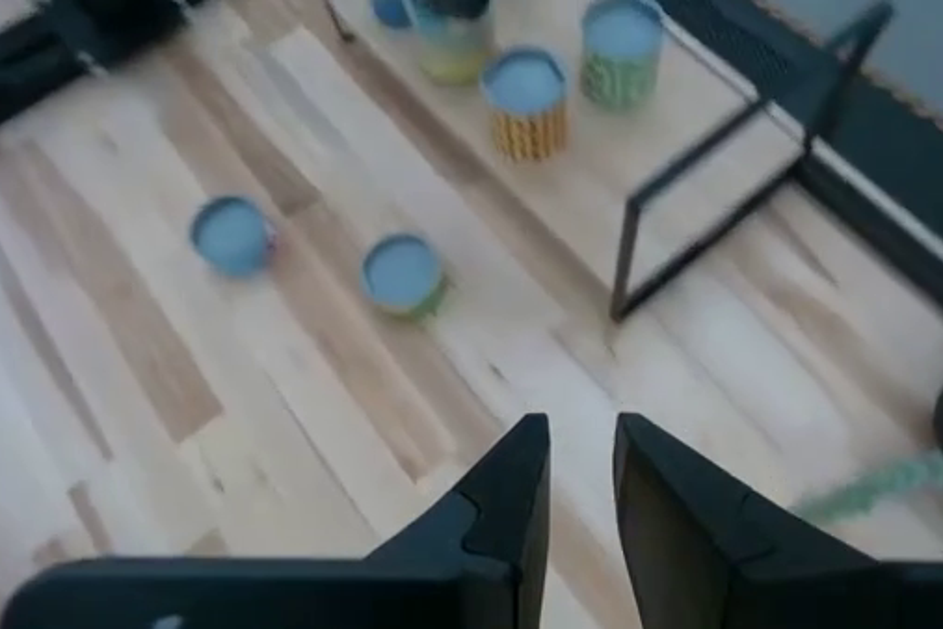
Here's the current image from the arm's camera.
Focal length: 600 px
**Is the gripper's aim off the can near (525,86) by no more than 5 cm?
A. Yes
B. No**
B

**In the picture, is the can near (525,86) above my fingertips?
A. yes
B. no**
A

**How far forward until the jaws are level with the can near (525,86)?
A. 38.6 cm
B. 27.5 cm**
A

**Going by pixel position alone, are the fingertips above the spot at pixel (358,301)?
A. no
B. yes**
A

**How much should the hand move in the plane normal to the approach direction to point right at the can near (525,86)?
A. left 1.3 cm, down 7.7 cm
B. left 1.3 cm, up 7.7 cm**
B

